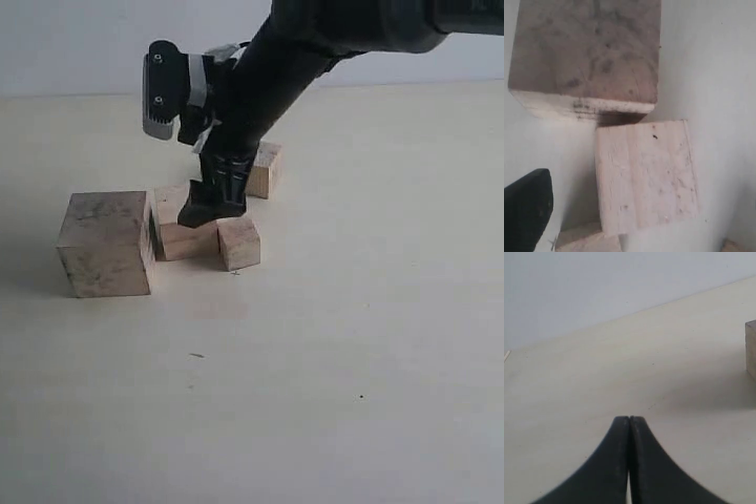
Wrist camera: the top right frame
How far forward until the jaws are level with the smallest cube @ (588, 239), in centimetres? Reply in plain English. Only counting the approach direction, the smallest cube @ (588, 239) is forward of the fingertip plane by 2.8 centimetres.
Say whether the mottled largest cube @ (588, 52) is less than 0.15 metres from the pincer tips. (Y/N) Y
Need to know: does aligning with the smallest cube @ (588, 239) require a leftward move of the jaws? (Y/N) Y
